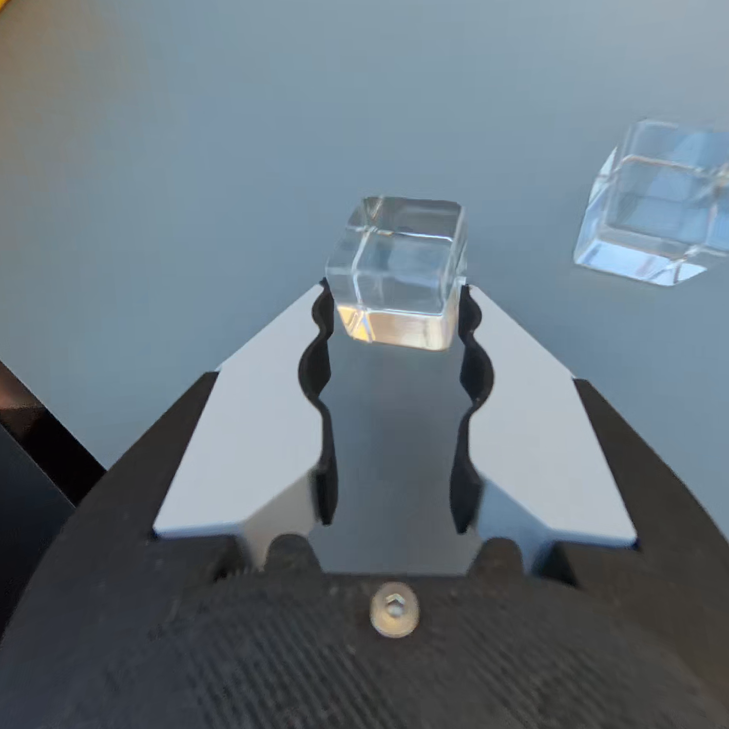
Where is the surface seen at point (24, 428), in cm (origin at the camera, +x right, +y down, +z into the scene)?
(-15.7, 2.7, 21.2)

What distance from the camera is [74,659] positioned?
5.6 centimetres

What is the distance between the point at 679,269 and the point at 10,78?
1.097 ft

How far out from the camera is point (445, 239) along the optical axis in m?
0.122

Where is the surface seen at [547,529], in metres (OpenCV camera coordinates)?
(0.028, 0.024, 0.063)

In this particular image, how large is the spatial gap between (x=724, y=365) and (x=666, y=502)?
0.377 feet

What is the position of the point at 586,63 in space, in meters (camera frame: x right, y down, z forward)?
(0.095, -0.129, 0.156)

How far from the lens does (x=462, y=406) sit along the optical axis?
0.533ft

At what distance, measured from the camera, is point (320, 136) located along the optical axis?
18.2 centimetres

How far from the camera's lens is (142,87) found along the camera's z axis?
0.672 ft

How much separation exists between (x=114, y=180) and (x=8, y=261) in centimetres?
6.6

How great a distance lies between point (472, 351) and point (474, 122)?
122 millimetres

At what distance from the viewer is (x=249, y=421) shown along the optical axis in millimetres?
84

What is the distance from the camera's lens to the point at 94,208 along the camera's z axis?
0.678 feet

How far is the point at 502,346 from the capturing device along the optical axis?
0.323 feet

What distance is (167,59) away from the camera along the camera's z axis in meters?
0.203

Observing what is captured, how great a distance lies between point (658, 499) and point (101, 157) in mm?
260

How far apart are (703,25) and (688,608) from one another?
21.9cm
